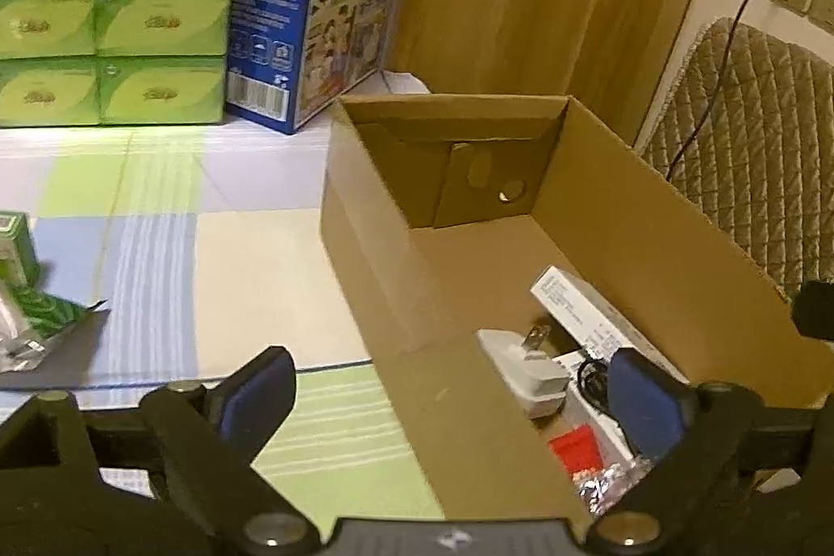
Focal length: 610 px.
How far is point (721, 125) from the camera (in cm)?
83.3
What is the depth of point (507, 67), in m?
0.869
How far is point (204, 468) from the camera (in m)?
0.071
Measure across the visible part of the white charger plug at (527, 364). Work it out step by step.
True span ≈ 6.2 cm
Edges: (505, 331), (558, 410)
Span in the image = √((558 − 505)² + (410 − 331)²) = 95 px
